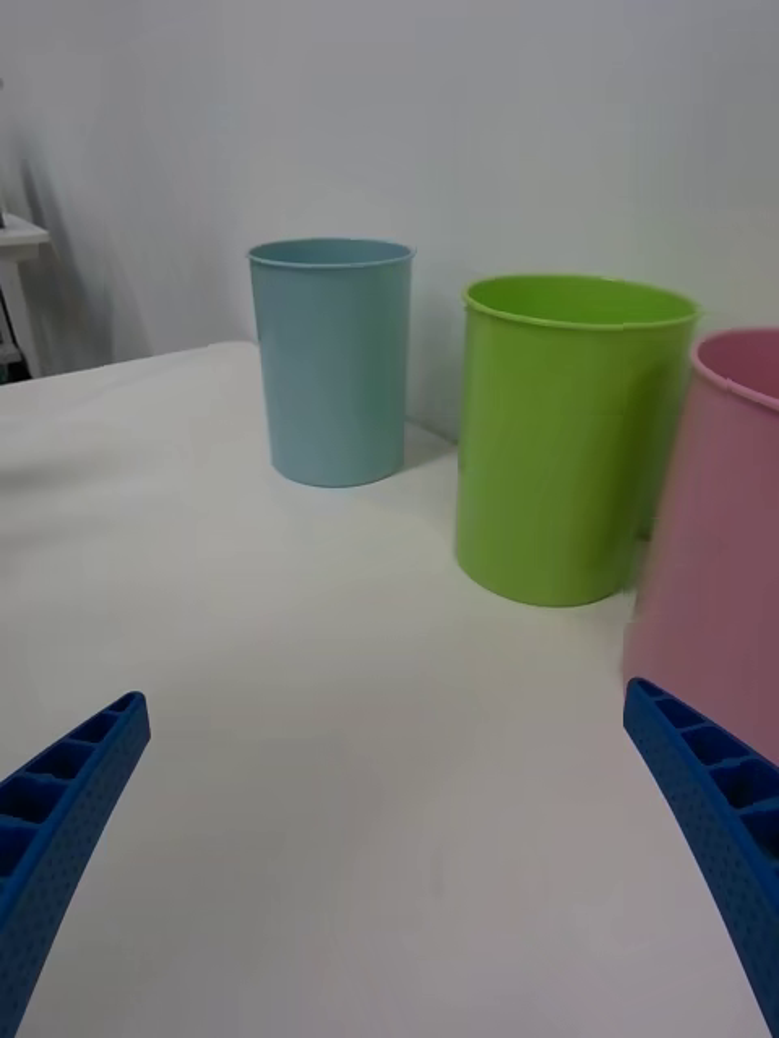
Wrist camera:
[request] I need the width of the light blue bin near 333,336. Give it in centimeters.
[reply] 14.2 cm
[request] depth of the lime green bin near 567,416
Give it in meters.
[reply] 0.418 m
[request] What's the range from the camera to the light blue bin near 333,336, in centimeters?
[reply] 58.1 cm
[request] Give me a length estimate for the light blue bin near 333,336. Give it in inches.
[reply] 10.4 in
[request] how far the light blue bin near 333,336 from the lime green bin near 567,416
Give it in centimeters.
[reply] 25.3 cm
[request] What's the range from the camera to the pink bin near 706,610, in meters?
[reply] 0.348 m
